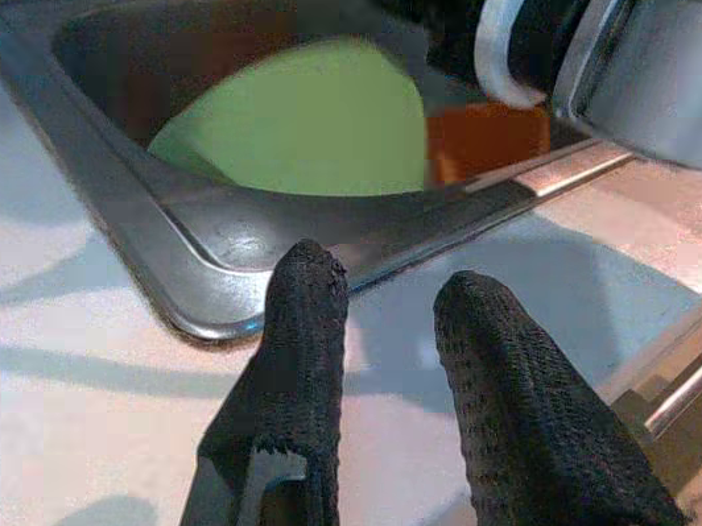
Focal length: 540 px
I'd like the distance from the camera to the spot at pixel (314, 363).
7.1 centimeters
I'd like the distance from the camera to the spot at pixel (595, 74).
18.0 centimeters
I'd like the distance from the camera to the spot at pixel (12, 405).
14.1 centimeters
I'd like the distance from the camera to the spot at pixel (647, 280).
21.6 centimeters
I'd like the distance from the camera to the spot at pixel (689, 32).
15.5 centimeters
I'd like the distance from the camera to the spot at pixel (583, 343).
18.6 centimeters
